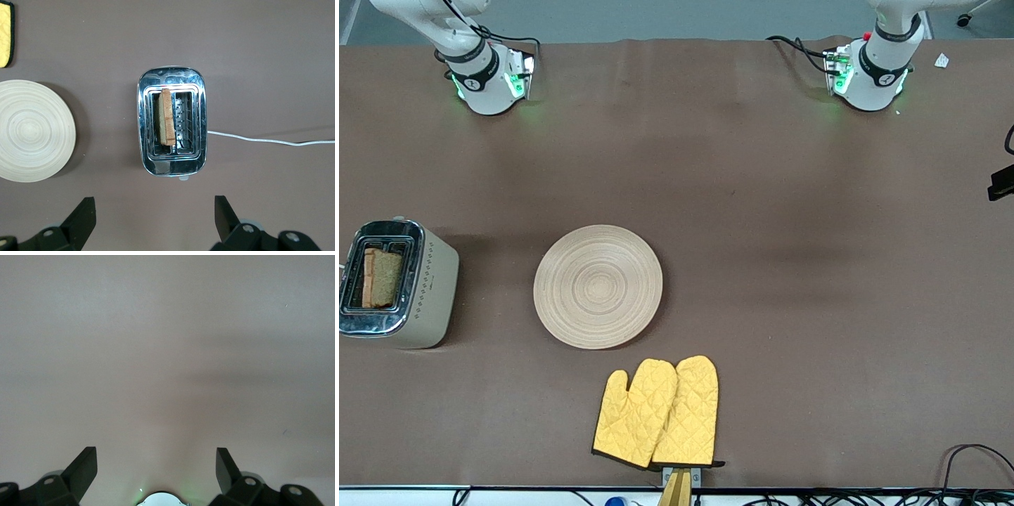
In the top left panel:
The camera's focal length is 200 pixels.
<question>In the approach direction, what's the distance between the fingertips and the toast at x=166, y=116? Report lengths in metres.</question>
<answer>0.247</answer>
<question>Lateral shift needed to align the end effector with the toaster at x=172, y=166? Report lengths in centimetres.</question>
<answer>right: 2.2</answer>
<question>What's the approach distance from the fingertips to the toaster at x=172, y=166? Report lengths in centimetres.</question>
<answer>29.3</answer>
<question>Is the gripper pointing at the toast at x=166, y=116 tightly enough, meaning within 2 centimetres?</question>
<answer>no</answer>
